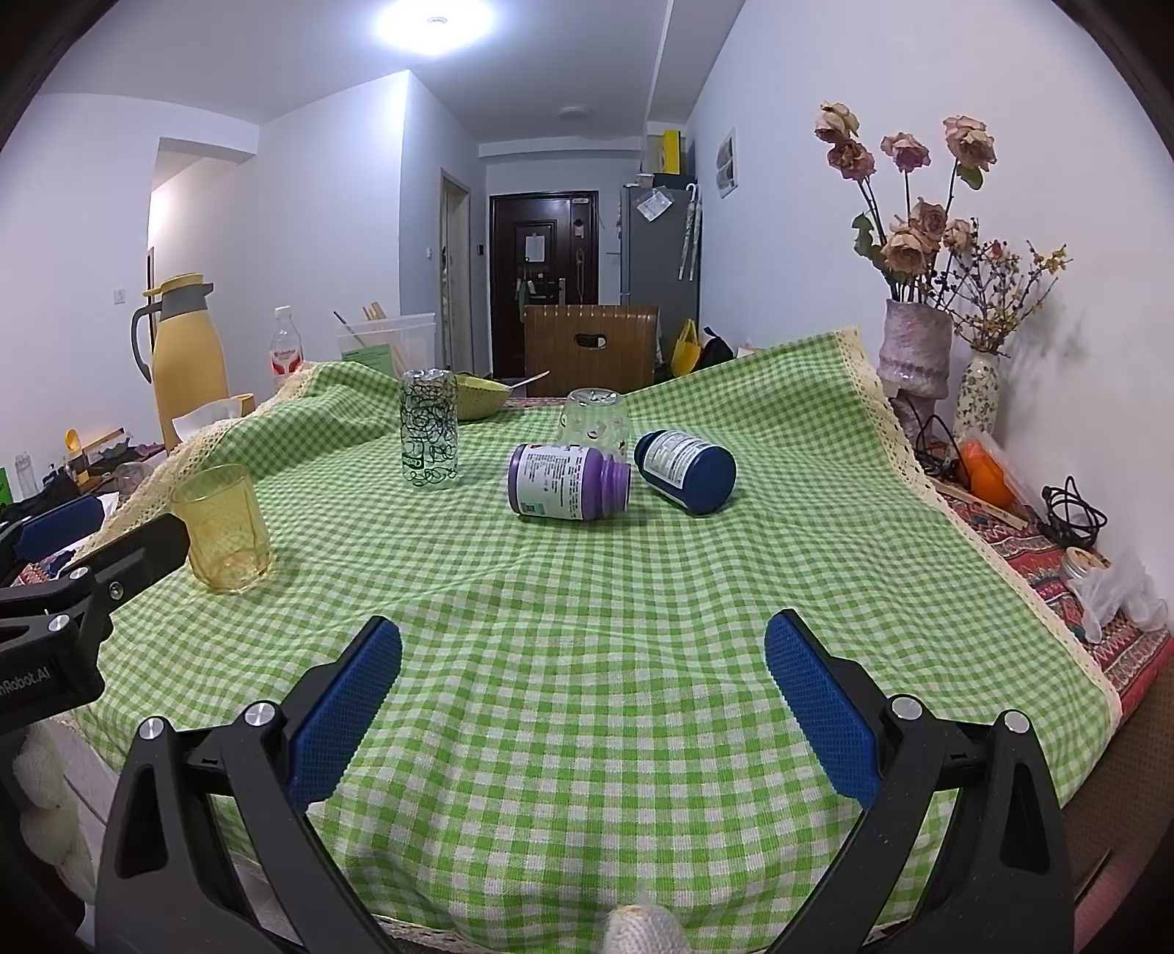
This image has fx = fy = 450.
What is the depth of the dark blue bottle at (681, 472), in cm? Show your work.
True size ≈ 6.4 cm
Endpoints: (664, 498), (704, 438)
Size in the image = √((704 − 664)² + (498 − 438)²) = 72 px
Depth = focal length × true size / size in the image = 450 × 6.4 / 72 = 40.0 cm
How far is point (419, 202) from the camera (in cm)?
262.4
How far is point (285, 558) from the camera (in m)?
0.313
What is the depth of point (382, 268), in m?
2.469
